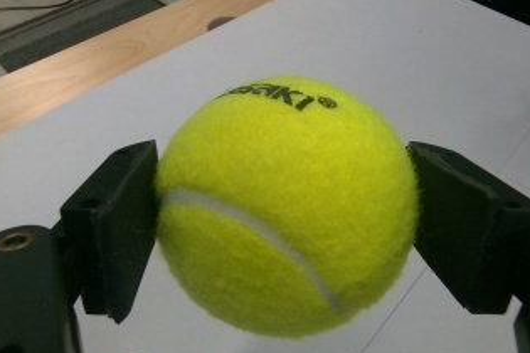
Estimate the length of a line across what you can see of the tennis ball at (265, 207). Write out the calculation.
True size ≈ 6.5 cm
Endpoints: (160, 207), (416, 207)
Size in the image = 416 - 160 = 256 px
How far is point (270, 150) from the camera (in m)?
0.079
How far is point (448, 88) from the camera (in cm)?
35.3
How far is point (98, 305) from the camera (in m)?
0.082
